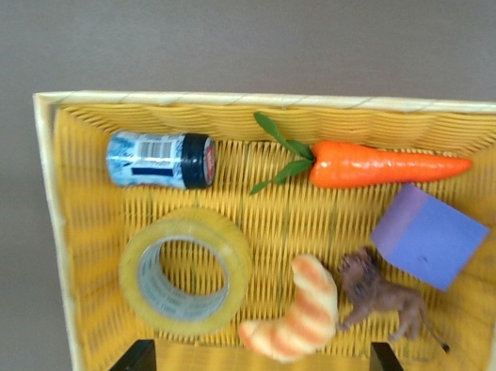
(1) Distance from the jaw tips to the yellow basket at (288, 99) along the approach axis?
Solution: The yellow basket at (288, 99): 110 millimeters.
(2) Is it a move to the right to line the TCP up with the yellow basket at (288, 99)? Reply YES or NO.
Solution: YES
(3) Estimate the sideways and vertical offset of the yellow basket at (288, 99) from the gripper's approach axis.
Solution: It's 10 millimeters to the right and 133 millimeters up in the gripper's frame.
